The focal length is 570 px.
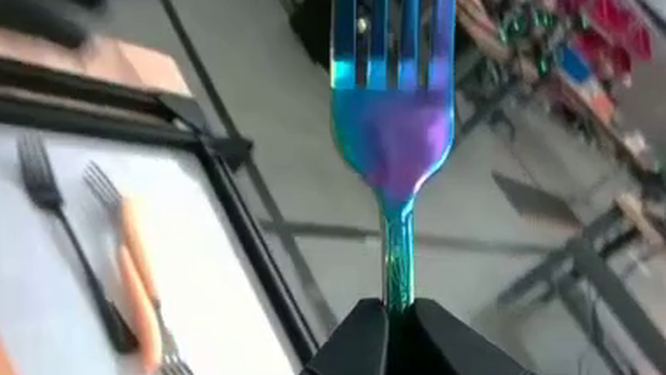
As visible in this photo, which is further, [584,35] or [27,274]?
[584,35]

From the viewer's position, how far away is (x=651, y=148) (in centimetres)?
523.9

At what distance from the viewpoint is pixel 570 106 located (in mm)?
5740

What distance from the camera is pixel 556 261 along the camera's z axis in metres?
2.952

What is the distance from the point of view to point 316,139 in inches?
118.12

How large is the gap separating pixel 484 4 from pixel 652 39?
2.701 m

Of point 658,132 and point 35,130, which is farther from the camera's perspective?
point 658,132

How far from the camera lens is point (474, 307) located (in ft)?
9.184

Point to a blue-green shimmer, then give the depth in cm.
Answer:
[393,116], 10.7 cm

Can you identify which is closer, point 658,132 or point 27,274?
point 27,274

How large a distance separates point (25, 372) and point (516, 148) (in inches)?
207.52

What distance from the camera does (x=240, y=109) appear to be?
106.99 inches

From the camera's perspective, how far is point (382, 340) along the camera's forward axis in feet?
0.277

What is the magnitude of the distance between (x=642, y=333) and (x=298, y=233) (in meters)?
1.627

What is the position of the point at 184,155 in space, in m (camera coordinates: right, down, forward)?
(-0.164, -0.035, 0.649)

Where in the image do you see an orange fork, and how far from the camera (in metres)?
(149, 293), 0.467 metres

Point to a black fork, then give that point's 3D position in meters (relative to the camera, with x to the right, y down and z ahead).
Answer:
(102,300), at (-0.178, 0.088, 0.444)

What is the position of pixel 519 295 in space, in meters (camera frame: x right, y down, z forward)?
(1.019, 0.588, 3.050)

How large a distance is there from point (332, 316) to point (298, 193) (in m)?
0.654

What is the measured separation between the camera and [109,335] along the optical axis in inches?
16.87
